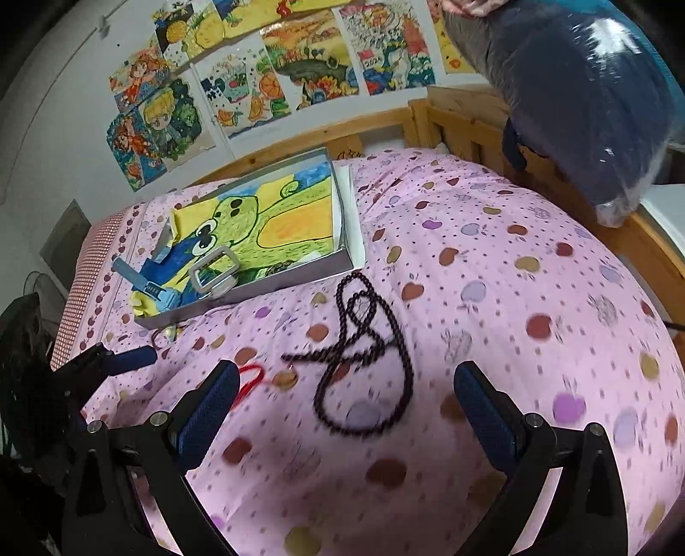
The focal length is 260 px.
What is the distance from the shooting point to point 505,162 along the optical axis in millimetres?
413

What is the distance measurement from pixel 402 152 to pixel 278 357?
43.3 cm

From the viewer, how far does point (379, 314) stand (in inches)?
7.94

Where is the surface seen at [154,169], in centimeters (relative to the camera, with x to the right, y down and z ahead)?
(-81.9, -51.4, 83.2)

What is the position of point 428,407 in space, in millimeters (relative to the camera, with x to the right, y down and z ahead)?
(45, 64, 124)

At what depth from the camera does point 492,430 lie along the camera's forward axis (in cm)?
6.7

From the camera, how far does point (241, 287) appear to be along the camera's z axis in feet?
0.907

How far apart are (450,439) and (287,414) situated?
9.9 cm

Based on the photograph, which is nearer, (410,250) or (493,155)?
(410,250)

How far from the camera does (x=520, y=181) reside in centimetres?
30.9

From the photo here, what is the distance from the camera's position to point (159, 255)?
1.314ft

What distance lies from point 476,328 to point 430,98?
0.887 m

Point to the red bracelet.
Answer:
(251,376)

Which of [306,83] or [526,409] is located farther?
[306,83]

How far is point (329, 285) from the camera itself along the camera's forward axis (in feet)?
0.849

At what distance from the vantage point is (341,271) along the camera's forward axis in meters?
0.275

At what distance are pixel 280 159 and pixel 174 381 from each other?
85.5cm

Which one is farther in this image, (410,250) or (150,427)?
(410,250)
